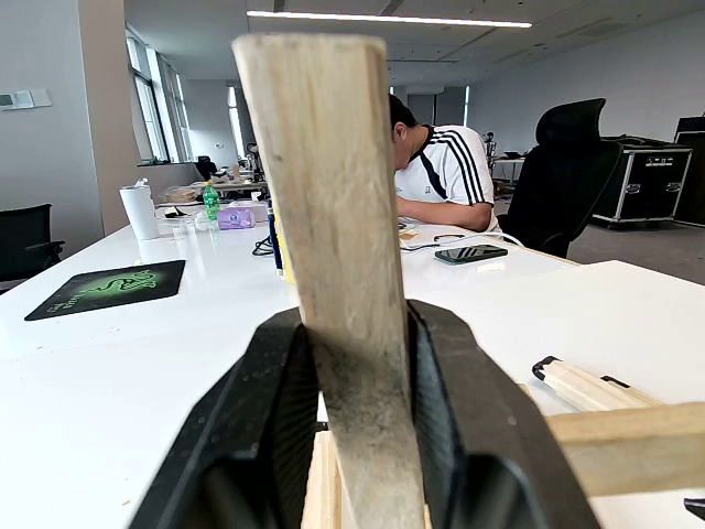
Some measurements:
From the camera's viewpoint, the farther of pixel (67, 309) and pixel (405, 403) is pixel (67, 309).
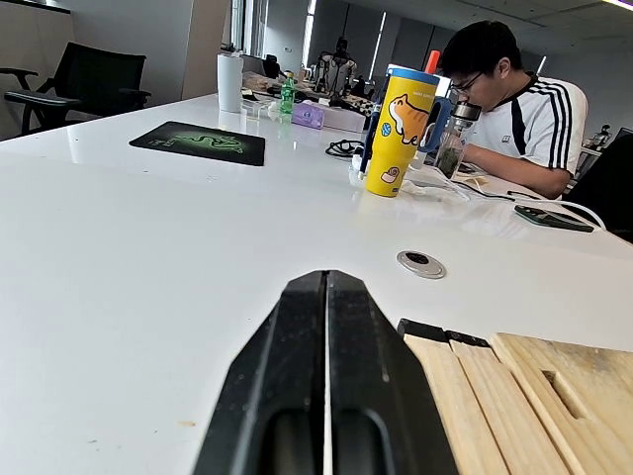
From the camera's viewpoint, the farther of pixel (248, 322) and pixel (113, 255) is pixel (113, 255).
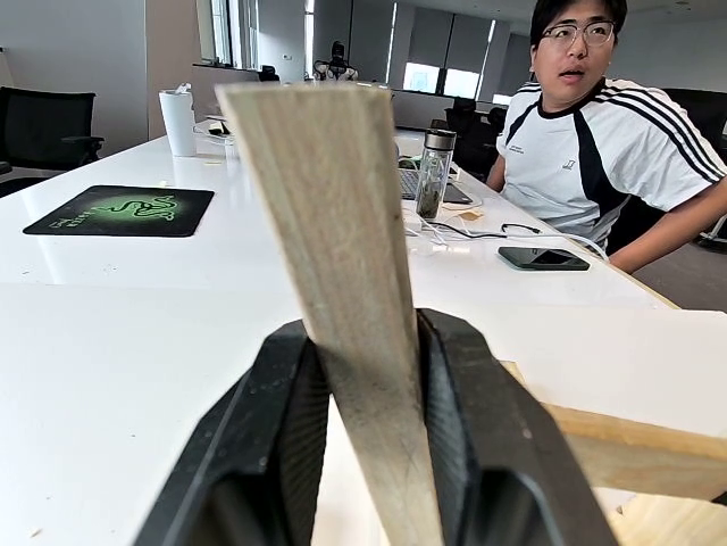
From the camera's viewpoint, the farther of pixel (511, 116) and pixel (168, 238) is pixel (511, 116).
